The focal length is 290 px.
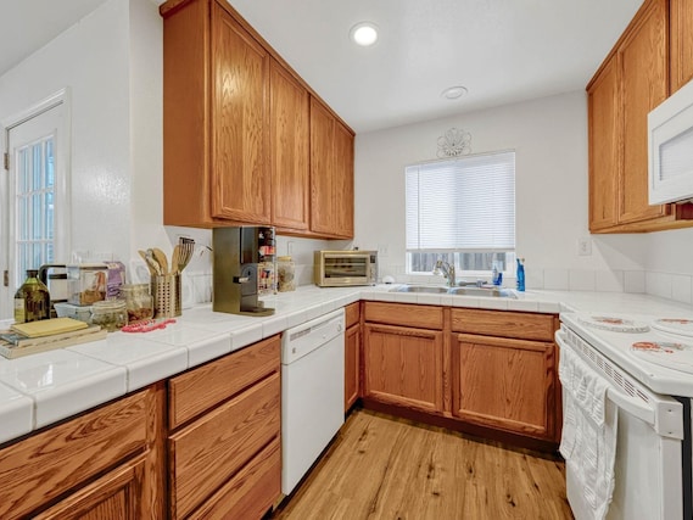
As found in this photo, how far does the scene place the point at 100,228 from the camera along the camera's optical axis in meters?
1.40

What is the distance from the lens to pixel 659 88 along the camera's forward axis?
1.31 m

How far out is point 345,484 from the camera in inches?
57.7

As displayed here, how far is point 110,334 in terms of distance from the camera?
1.01 metres

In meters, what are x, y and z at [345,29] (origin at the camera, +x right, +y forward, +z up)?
(0.00, 1.51, 1.19)

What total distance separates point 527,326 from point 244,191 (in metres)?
1.73

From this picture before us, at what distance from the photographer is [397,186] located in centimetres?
267

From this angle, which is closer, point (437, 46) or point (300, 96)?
point (437, 46)

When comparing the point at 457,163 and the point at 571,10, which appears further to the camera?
the point at 457,163

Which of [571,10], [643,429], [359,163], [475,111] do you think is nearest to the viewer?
[643,429]

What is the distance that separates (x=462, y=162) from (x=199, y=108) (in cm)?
198

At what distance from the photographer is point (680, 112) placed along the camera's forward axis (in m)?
0.87

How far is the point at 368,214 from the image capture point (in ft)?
9.11

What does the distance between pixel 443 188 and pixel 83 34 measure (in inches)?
96.5

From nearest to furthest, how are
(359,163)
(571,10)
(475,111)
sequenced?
(571,10), (475,111), (359,163)

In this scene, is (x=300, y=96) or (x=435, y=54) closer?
(x=435, y=54)

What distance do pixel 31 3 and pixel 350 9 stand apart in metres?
1.51

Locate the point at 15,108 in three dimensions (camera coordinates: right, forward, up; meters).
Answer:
(-2.10, 1.88, 0.96)

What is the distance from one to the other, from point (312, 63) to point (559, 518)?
8.66 feet

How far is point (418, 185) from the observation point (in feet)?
8.55

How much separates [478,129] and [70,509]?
2.86 meters

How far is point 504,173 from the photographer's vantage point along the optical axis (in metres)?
2.30

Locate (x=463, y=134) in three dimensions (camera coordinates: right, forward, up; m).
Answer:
(0.96, 2.40, 1.03)
